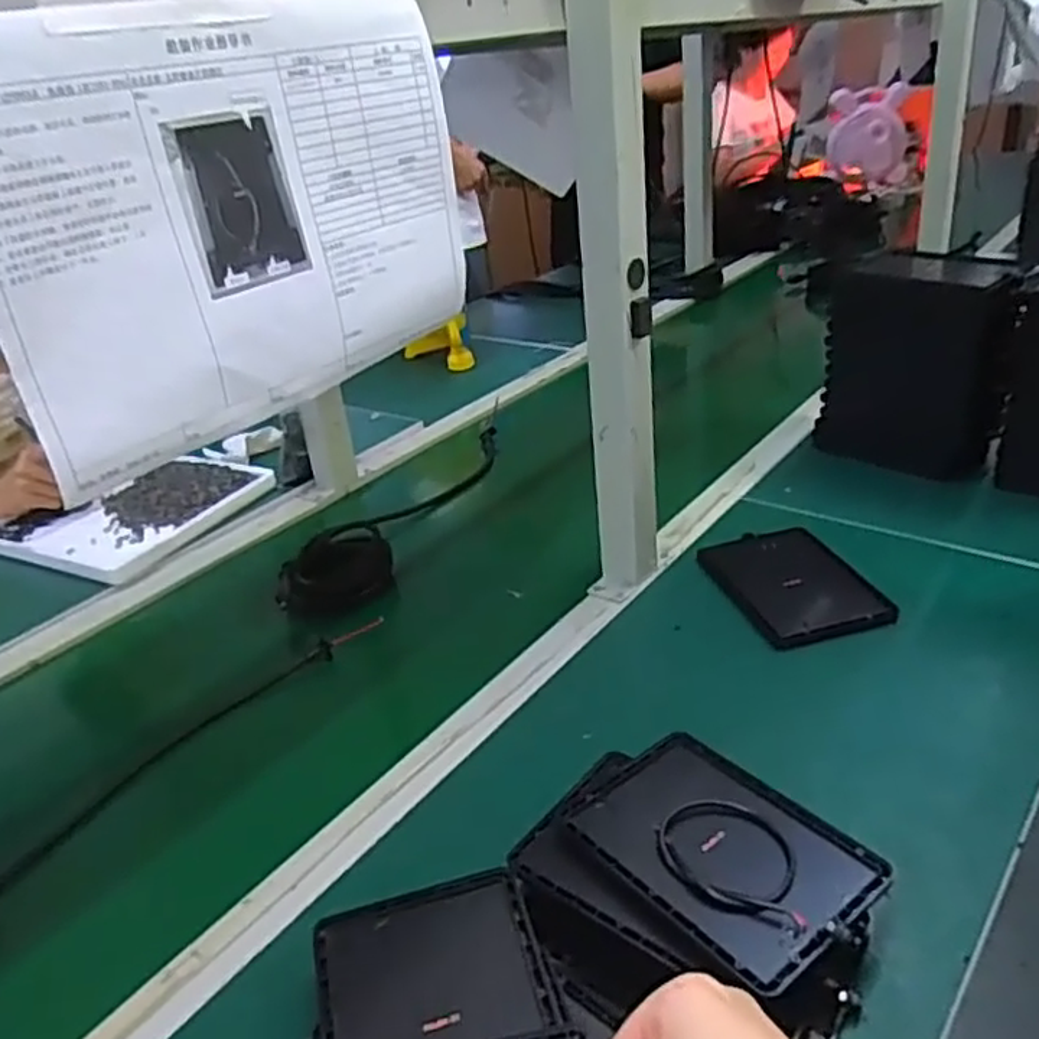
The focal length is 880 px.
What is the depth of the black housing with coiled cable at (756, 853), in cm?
51.5
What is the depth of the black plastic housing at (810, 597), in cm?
81.5
